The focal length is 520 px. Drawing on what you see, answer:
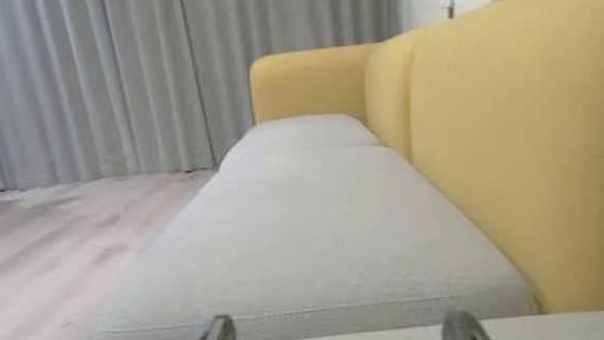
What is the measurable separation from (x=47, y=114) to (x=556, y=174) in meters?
3.725

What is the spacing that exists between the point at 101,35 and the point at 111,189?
3.341 ft

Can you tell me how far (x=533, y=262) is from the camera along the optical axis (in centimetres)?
62.9

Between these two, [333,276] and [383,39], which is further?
[383,39]

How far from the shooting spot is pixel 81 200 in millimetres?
3095

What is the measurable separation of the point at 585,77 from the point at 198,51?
10.807 feet

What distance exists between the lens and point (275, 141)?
73.67 inches

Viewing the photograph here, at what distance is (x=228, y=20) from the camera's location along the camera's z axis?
359.5cm

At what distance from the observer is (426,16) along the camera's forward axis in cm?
271.7

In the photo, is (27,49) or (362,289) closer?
(362,289)

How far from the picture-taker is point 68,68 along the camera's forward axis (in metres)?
3.675

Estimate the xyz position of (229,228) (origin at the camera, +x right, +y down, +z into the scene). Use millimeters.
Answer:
(-113, 91, 814)

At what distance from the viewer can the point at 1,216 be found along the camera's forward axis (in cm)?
292.6

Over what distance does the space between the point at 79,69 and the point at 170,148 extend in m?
0.742

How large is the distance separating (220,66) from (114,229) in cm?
160.5

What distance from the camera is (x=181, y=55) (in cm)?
362.6

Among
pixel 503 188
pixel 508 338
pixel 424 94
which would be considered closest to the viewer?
pixel 508 338

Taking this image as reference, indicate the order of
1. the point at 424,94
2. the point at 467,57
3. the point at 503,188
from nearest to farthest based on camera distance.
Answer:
the point at 503,188
the point at 467,57
the point at 424,94

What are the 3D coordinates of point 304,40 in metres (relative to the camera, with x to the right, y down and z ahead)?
(0.024, -0.810, 3.607)

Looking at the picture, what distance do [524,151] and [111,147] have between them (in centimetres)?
348.0

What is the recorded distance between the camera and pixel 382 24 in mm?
3591

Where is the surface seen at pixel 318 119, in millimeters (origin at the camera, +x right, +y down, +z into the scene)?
(76, -219, 2446)

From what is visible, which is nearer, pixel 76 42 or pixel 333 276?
pixel 333 276
